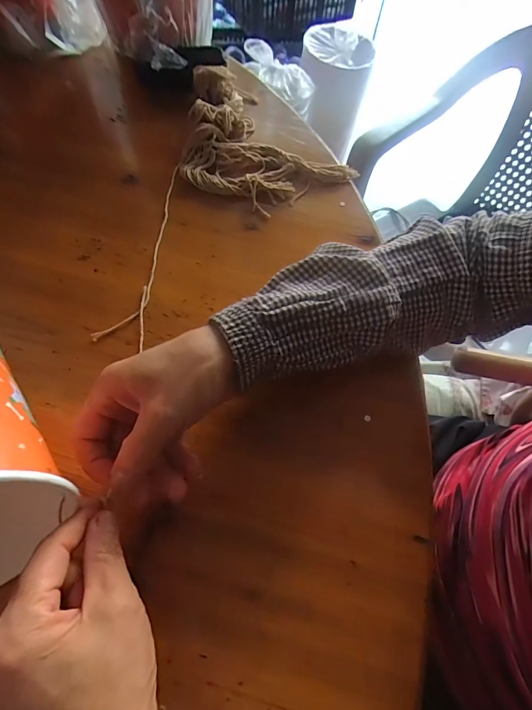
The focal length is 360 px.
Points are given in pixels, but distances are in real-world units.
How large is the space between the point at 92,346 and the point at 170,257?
4.30 inches

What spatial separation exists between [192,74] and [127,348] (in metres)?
0.333

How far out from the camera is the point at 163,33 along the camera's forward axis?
39.9 centimetres

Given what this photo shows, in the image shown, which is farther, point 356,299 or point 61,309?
point 61,309

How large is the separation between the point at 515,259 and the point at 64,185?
1.352 feet

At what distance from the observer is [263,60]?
0.653 meters

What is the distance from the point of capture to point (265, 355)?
23.0cm

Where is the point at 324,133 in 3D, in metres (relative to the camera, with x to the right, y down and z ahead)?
(0.159, -0.604, 0.990)

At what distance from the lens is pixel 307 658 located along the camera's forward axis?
0.738 feet

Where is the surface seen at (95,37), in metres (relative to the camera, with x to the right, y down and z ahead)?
(-0.227, -0.422, 0.483)

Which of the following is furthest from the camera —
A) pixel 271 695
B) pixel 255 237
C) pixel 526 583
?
pixel 255 237

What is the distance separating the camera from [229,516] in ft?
0.837

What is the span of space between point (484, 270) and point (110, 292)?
31.1 centimetres

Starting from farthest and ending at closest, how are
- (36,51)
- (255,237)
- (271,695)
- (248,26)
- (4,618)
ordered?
(248,26) > (36,51) > (255,237) > (271,695) > (4,618)

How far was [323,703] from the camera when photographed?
0.218 m

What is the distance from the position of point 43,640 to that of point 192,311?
236 millimetres

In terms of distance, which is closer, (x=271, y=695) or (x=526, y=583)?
(x=271, y=695)

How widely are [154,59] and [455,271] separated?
1.369 feet

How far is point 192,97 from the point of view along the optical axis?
434 millimetres

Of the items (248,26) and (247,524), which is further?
(248,26)

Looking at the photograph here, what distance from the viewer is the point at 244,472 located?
0.885ft

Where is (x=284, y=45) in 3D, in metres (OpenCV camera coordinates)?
(0.063, -1.036, 1.216)

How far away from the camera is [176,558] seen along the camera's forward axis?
0.244 metres
